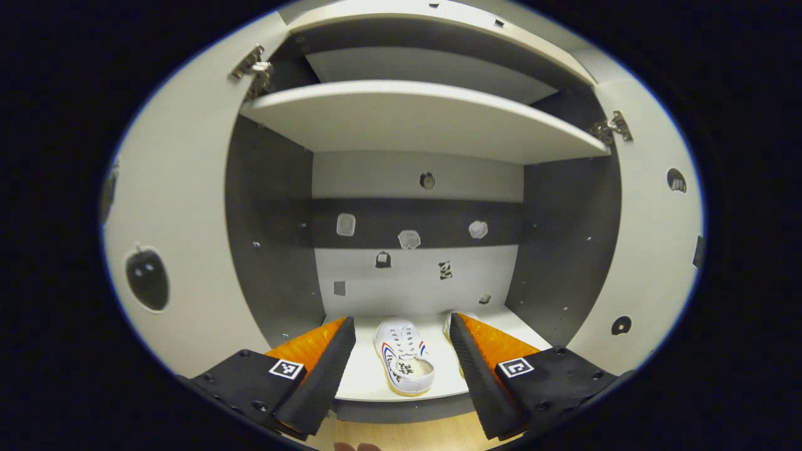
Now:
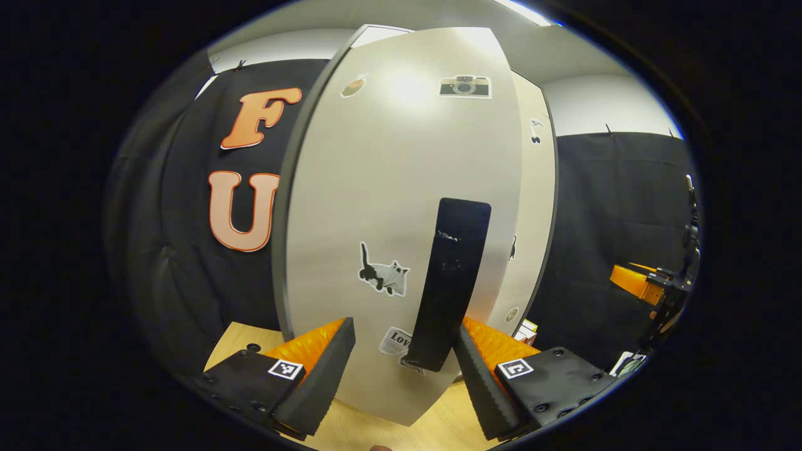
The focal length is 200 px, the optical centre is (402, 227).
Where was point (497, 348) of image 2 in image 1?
on the gripper
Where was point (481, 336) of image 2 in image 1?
on the gripper
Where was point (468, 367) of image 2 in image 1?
on the gripper
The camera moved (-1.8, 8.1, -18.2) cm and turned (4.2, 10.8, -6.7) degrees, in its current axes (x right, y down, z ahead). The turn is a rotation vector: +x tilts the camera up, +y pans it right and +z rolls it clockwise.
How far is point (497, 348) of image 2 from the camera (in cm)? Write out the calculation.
Match in image 1: it moves with the camera, so can't triangulate
Depth by eye ≈ 8.8 cm
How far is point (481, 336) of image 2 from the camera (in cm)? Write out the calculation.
Match in image 1: it moves with the camera, so can't triangulate
Depth by eye ≈ 10.7 cm
